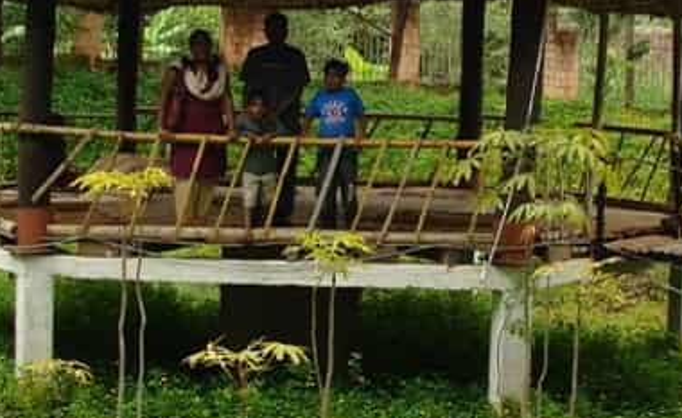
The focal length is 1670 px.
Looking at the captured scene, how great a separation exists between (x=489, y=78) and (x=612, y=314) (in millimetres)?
12511

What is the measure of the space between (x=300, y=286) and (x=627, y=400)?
2.55 metres

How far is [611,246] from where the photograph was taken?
12.4 meters

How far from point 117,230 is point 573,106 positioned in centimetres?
1384

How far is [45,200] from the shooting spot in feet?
37.7

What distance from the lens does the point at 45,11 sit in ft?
38.0

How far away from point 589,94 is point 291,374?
15.6 metres

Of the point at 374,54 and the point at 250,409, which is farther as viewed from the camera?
the point at 374,54

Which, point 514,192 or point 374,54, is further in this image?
point 374,54

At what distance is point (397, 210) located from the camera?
13.3 m

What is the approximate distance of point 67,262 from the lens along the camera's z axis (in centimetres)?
1141

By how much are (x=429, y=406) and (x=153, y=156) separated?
2.62m

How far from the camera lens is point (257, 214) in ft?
39.6

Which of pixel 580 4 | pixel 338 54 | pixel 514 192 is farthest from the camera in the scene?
pixel 338 54

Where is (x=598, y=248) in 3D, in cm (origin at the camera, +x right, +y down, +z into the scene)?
(188, 29, 1233)

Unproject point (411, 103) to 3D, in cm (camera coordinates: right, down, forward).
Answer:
(101, -152, 2396)

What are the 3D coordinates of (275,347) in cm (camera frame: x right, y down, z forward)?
(-31, 65, 793)

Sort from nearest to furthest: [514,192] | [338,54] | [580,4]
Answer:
[514,192] → [580,4] → [338,54]

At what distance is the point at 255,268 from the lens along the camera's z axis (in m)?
11.2

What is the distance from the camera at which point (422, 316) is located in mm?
14106

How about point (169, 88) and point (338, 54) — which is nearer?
point (169, 88)

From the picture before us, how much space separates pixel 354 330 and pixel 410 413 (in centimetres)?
193

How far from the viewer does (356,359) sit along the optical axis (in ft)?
40.1
